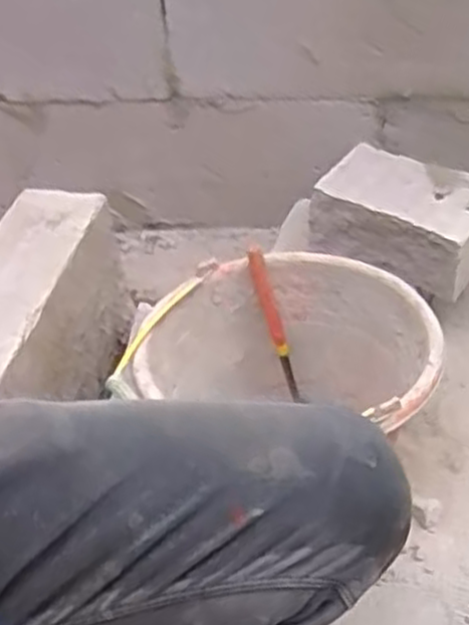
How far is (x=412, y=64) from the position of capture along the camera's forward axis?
1047 mm

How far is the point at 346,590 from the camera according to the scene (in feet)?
1.46

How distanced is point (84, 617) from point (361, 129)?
84.0cm

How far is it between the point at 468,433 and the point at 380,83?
18.87 inches

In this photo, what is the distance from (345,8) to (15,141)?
0.47 metres

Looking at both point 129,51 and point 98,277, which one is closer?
point 98,277

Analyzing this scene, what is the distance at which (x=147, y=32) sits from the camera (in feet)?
3.54

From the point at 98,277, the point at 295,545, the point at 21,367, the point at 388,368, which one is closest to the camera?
the point at 295,545

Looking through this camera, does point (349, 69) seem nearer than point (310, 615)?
No

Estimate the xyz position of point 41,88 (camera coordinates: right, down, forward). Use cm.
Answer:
(-24.6, -28.5, 111.8)

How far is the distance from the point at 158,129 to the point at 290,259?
39.9 cm

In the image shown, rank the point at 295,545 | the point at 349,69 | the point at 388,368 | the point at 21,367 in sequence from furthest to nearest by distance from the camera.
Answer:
the point at 349,69 > the point at 388,368 > the point at 21,367 > the point at 295,545

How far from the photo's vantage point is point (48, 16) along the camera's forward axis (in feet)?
3.52

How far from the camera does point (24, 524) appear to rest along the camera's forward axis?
434 millimetres

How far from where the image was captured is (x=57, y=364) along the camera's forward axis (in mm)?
817

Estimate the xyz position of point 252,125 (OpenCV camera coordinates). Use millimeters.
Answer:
(27, -251, 1128)

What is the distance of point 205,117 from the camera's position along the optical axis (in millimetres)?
1130

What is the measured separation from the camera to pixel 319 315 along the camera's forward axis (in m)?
0.85

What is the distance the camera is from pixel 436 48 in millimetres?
1031

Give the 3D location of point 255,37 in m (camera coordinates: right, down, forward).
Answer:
(0.030, -0.342, 1.060)

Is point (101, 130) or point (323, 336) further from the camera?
point (101, 130)

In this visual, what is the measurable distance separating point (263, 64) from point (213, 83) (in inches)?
2.79

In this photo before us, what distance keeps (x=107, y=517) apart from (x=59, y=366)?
15.98 inches
